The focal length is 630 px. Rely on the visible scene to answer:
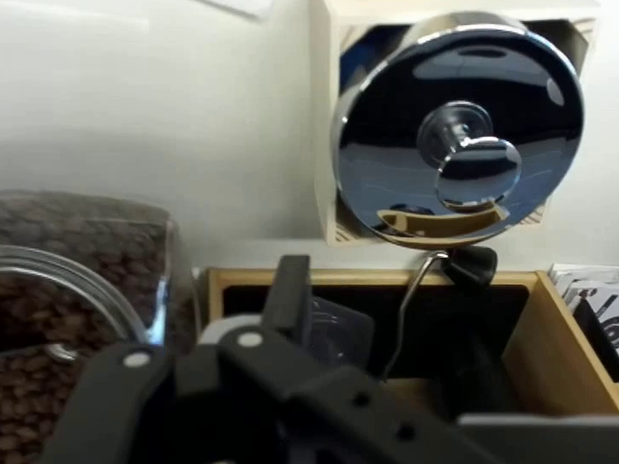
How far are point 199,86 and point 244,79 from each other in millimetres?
24

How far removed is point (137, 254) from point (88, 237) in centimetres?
2.3

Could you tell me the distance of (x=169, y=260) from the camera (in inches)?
12.49

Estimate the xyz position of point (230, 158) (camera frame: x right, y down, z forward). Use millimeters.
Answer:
(-47, -44, 379)

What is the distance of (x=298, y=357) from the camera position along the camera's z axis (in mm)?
109

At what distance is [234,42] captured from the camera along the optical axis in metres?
0.332

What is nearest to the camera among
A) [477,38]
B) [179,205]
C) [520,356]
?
[477,38]

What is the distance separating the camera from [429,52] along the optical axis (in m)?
0.267

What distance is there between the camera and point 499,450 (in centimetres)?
8.7

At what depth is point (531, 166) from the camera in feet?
1.029

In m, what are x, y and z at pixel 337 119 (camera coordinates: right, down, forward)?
(0.013, -0.053, 0.292)

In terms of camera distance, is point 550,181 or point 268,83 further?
point 268,83

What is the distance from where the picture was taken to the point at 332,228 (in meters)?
0.347

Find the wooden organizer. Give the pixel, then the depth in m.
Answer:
(567, 350), 0.435 m

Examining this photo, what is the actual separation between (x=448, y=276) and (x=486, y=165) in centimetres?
15.9

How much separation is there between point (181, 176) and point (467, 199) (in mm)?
173

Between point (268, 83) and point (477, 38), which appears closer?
point (477, 38)

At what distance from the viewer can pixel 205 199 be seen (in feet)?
1.302
